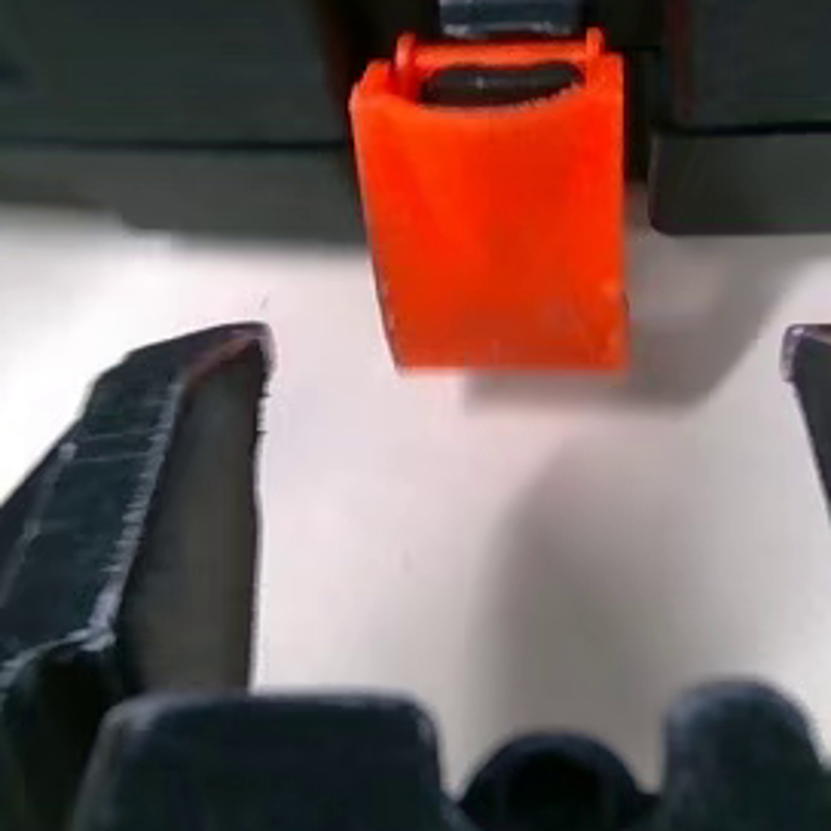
the latch physical width ... 1 in.
